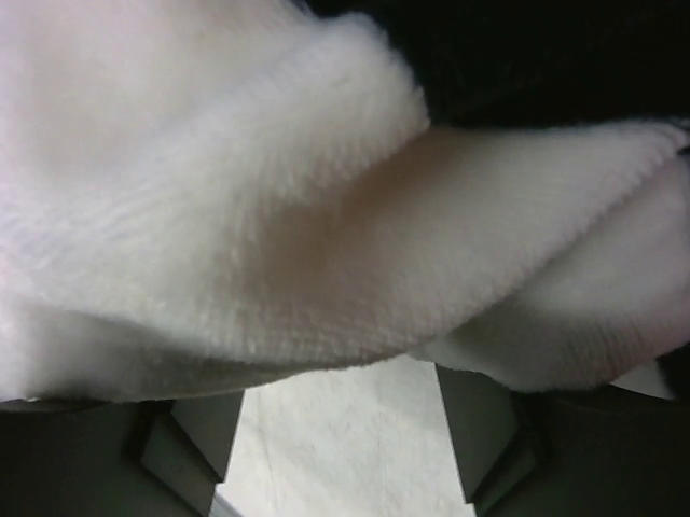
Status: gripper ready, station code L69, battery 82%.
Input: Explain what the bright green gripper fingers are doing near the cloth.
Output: The gripper fingers are dark grey or black, not bright green, and they are spread apart beside the cloth.
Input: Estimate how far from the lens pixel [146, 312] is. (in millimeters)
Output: about 54 mm
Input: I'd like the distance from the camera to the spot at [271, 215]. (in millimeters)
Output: about 54 mm
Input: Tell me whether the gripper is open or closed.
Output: It is open.
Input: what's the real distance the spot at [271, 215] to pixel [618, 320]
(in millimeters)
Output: about 54 mm
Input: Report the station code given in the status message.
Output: The station code is L69.
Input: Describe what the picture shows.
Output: A soft, fuzzy, off-white cloth fills much of the view above two dark gripper fingers, with a pale surface below and a dark area behind.
